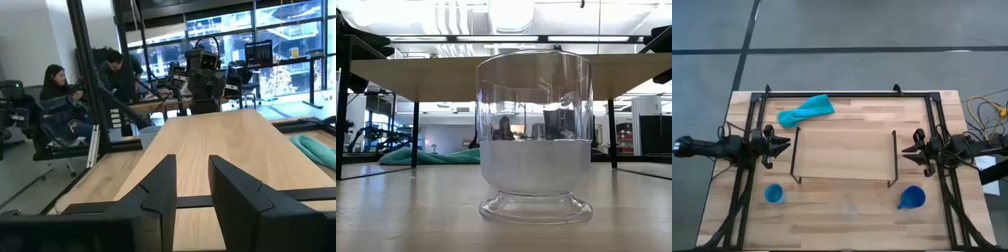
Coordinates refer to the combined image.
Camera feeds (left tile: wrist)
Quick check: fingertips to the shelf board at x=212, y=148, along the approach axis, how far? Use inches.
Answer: About 7.3 in.
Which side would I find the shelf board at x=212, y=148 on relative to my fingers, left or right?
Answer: Right.
